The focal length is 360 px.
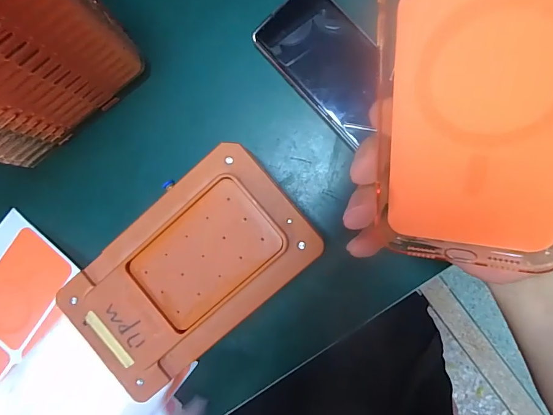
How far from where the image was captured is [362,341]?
1.219 feet

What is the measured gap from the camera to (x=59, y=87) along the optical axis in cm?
29.0

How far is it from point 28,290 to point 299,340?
27.4 centimetres

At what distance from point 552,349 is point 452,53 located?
0.733ft

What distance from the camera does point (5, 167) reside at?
1.153 ft

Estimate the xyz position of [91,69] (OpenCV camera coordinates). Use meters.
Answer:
(-0.147, -0.110, 0.295)

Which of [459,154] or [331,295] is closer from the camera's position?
[459,154]

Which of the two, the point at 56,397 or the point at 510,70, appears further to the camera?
the point at 56,397

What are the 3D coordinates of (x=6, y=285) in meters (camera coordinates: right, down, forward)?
(-0.269, 0.079, 0.367)

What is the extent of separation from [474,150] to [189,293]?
0.719 feet

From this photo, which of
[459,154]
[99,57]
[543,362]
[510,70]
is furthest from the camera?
[99,57]

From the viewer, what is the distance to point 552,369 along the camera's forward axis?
0.253 metres

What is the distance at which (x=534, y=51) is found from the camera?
0.123 metres

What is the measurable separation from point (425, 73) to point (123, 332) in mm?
272

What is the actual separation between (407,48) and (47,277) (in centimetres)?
38.3

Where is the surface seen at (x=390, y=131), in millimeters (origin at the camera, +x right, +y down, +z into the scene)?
(49, -33, 158)

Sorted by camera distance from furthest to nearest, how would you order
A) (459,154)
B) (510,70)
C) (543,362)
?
1. (543,362)
2. (459,154)
3. (510,70)

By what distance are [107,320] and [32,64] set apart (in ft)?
0.631

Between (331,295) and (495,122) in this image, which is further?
(331,295)

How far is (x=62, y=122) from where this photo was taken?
332 mm

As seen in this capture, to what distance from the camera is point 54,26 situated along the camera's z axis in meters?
0.245

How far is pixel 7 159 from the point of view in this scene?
334 mm

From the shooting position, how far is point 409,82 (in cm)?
14.4
